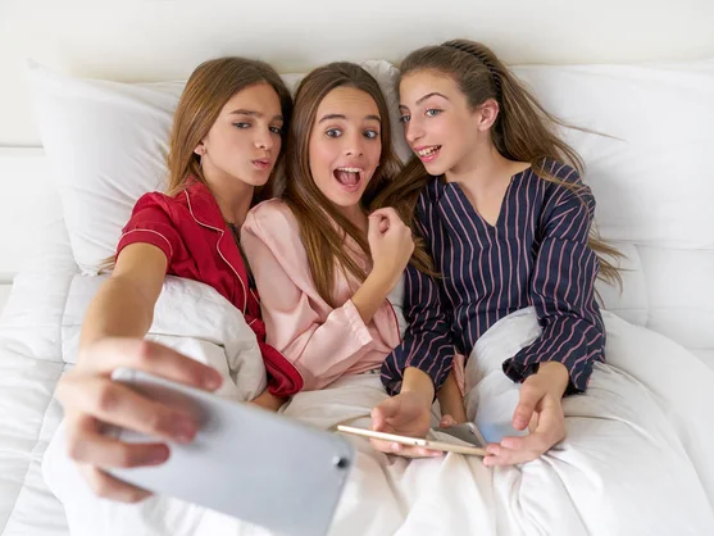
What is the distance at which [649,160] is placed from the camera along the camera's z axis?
1434 mm

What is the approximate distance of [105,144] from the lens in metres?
1.36

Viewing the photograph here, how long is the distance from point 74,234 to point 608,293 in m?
1.07

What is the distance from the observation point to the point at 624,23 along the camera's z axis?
4.98ft

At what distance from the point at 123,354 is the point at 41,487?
0.60m

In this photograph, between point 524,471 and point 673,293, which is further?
point 673,293

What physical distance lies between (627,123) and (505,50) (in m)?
0.30

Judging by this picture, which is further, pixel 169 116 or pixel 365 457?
pixel 169 116

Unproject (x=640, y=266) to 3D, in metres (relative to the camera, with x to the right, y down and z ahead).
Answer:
(0.59, 0.00, 1.45)

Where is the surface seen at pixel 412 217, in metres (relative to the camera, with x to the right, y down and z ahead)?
(0.11, -0.10, 1.38)

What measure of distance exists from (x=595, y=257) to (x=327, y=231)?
50 cm

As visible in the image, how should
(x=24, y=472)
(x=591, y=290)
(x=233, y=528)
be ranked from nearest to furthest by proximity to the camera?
(x=233, y=528) < (x=24, y=472) < (x=591, y=290)

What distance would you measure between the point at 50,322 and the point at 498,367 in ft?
2.66

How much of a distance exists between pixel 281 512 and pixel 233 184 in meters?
0.82

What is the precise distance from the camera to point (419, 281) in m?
1.34

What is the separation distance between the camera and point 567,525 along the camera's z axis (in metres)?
0.91

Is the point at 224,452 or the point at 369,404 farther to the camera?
the point at 369,404

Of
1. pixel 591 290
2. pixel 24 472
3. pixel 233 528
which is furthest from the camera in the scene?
pixel 591 290

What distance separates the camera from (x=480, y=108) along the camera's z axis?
1.35 metres

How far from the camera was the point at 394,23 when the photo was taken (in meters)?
1.48

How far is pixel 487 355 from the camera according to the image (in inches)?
49.3

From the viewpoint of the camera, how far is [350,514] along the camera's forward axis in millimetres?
883

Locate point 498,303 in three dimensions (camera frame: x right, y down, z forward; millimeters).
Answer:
(266, 66, 1318)
